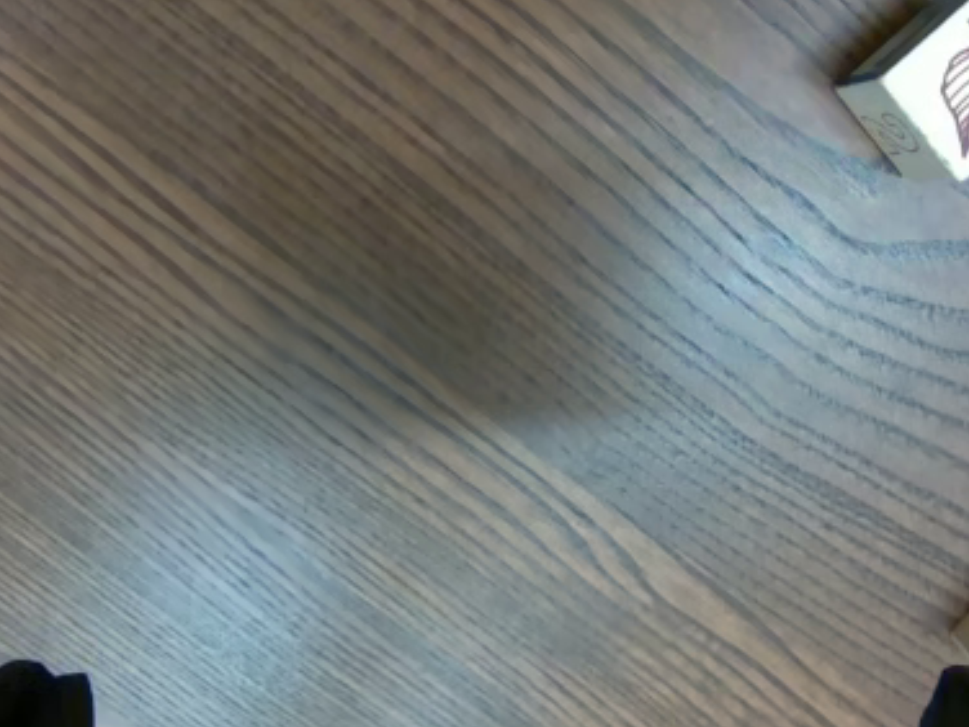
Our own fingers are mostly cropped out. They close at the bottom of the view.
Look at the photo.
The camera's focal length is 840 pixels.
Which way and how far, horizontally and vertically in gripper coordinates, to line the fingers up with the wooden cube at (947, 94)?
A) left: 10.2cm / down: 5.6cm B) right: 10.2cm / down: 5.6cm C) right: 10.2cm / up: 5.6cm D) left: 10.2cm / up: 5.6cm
C) right: 10.2cm / up: 5.6cm
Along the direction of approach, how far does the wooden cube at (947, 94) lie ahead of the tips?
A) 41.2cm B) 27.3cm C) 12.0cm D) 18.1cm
C) 12.0cm
